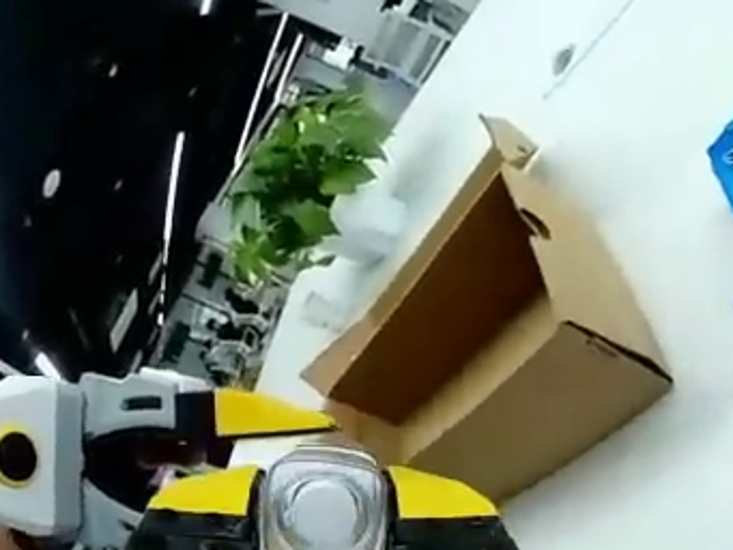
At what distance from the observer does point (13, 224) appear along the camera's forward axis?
2.435 meters

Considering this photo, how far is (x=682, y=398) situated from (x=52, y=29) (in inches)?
118.78

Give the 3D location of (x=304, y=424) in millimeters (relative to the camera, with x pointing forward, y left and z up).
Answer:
(163, 23, -56)

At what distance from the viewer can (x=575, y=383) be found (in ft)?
0.630

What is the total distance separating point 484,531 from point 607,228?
10.94 inches

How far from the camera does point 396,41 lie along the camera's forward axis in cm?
304.2

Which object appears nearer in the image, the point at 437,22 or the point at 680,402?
the point at 680,402

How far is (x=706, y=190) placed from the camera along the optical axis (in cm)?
21.2

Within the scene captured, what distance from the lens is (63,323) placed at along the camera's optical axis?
12.068 feet

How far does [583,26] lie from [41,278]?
12.975ft

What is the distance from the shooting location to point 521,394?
19.8 centimetres

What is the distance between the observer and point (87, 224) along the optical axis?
11.452ft

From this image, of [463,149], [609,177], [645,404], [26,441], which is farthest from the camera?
[463,149]

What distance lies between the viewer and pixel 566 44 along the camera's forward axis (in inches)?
17.50

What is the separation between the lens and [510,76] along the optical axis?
0.578m

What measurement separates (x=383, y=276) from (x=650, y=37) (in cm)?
55.7

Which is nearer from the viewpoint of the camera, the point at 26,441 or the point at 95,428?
the point at 26,441

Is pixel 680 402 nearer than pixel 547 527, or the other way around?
pixel 680 402

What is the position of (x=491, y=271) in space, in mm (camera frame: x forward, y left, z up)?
(344, -97, 2)

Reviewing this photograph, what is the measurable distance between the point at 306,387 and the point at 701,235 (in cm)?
84.5

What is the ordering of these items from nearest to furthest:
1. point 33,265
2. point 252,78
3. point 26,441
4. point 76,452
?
point 26,441 < point 76,452 < point 33,265 < point 252,78

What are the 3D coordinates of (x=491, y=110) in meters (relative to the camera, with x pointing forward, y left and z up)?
(0.604, -0.182, 0.232)

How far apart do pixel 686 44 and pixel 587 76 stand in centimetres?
13.7
